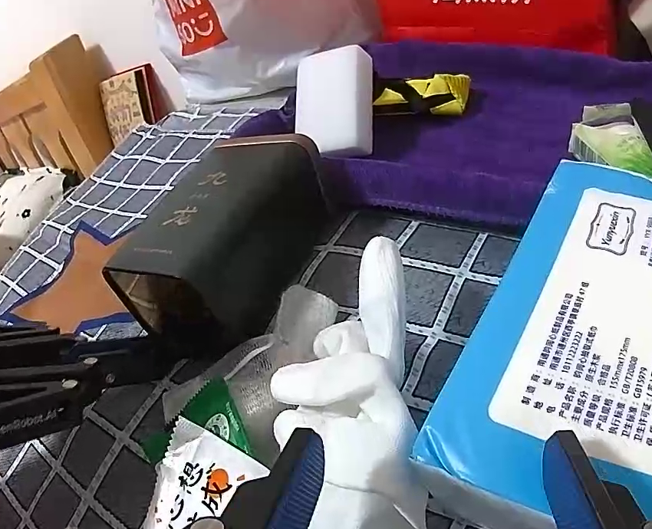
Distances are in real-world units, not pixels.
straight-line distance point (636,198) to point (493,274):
0.088 m
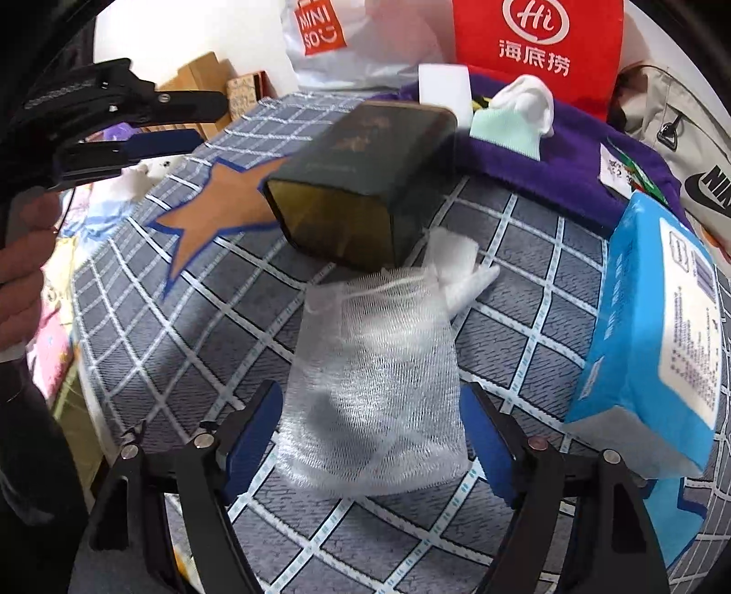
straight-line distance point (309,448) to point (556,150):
0.342 m
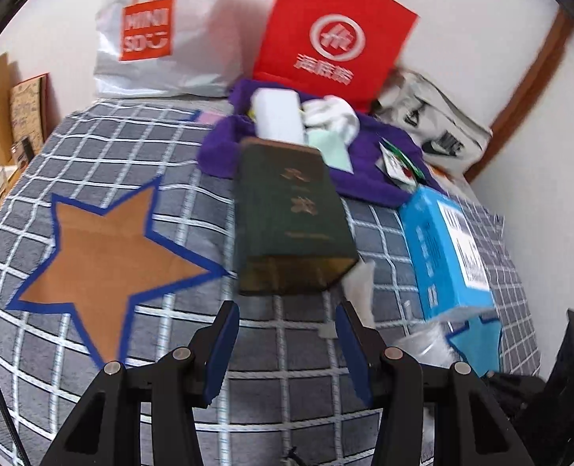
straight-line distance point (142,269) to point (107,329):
0.054 m
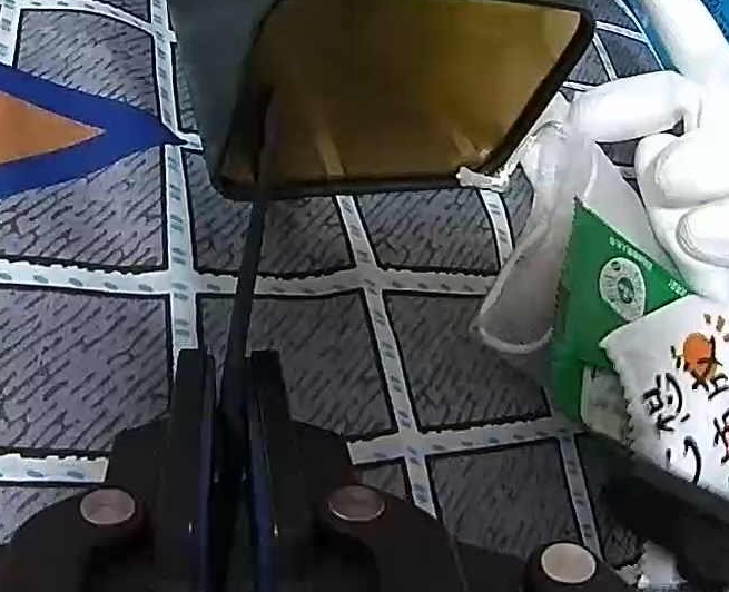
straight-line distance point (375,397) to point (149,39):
0.108 m
